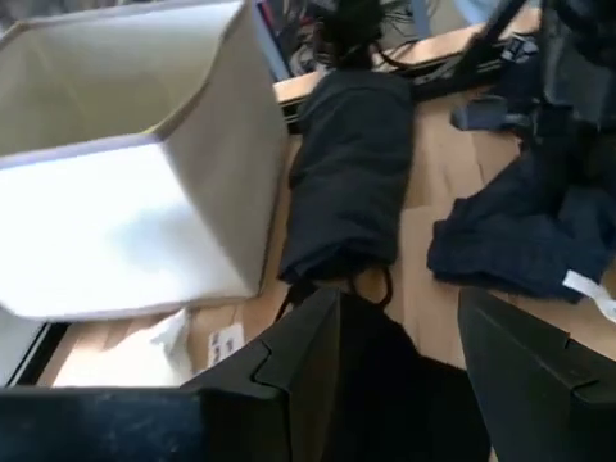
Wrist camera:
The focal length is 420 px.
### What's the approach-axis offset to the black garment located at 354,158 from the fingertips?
Approx. 36.0 cm

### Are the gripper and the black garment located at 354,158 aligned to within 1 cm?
Nope

